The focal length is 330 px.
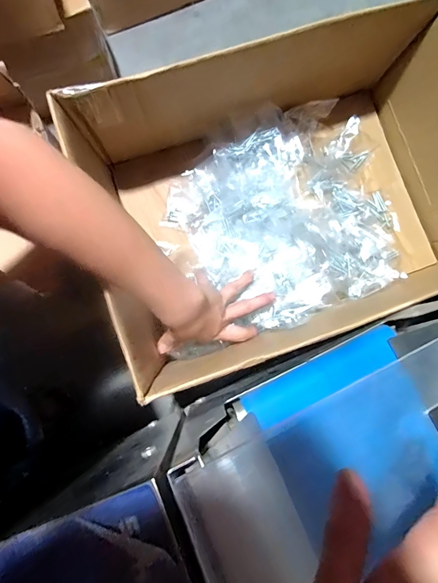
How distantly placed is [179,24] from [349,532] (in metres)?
0.95

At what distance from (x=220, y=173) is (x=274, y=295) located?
23.0cm

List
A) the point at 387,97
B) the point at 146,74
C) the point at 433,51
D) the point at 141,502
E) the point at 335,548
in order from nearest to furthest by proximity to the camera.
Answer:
the point at 335,548
the point at 141,502
the point at 146,74
the point at 433,51
the point at 387,97

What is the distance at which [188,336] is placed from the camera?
423 mm

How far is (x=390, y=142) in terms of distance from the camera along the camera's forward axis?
59.0 cm

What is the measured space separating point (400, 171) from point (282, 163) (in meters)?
0.24

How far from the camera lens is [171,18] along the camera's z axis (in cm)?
71.7

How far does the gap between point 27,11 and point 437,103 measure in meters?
0.64

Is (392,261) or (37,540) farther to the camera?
(392,261)

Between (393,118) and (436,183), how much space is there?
5.69 inches

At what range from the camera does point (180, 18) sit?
0.72 m

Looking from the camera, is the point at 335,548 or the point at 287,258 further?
the point at 287,258

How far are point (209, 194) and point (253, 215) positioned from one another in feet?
0.27

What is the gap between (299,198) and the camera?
0.58m

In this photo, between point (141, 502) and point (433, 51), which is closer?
point (141, 502)

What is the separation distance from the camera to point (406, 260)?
1.983 ft

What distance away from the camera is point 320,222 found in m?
0.58

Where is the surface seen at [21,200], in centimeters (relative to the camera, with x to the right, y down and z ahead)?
(-13.5, -6.6, 22.8)

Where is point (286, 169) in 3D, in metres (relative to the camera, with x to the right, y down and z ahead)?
(0.121, -0.222, 0.561)

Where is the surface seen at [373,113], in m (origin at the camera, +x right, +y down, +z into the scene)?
(0.299, -0.348, 0.589)

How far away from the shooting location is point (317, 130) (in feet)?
1.92

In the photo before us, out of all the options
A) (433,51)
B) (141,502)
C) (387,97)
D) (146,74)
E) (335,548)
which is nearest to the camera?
(335,548)

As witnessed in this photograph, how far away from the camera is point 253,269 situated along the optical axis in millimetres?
533
